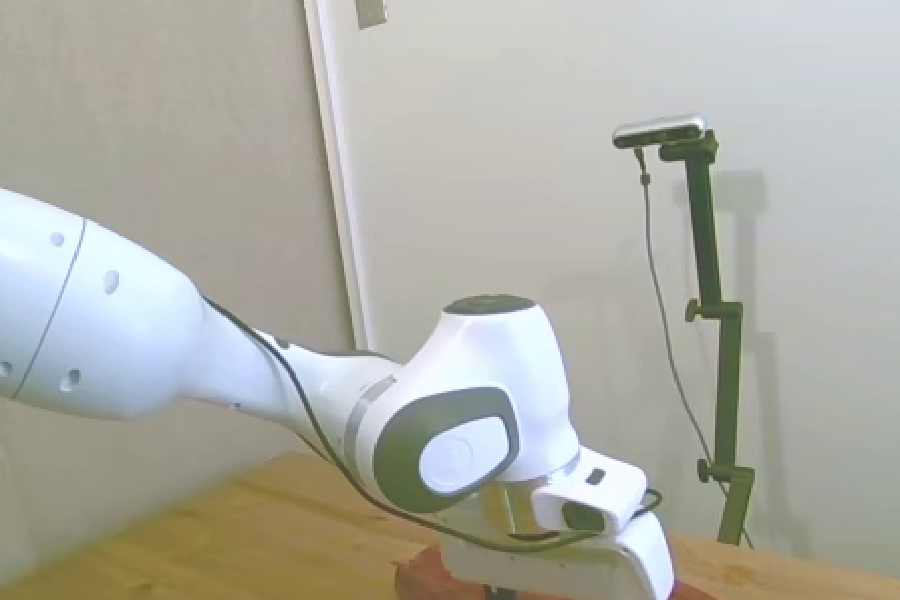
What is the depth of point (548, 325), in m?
0.580
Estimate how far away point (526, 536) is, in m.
0.624
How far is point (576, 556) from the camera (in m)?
0.624
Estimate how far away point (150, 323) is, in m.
0.431
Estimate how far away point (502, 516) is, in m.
0.613
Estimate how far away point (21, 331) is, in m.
0.407
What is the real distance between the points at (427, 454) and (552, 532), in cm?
15.2
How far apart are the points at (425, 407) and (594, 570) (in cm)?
20.5
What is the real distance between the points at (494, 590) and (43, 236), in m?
0.468
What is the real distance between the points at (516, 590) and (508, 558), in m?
0.049
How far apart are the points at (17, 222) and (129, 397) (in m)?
0.107
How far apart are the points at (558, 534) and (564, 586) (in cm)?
5.1
